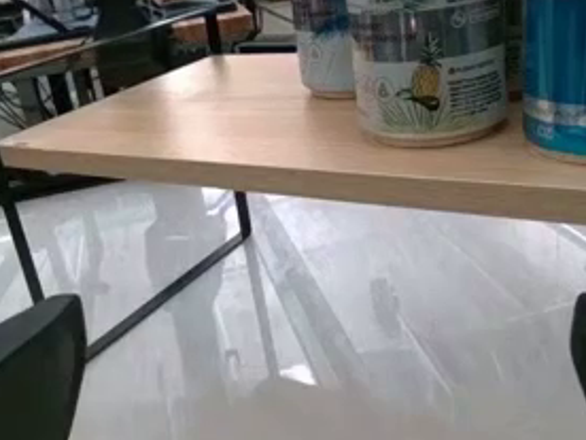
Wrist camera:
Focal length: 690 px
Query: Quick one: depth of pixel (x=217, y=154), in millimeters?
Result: 285 mm
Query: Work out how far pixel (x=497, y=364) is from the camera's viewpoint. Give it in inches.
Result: 14.8 in
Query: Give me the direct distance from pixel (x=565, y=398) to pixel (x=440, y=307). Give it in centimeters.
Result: 10.4 cm
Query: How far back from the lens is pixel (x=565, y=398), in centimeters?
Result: 34.7 cm
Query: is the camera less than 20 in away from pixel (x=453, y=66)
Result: yes
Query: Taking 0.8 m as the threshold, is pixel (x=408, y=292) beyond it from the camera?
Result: no
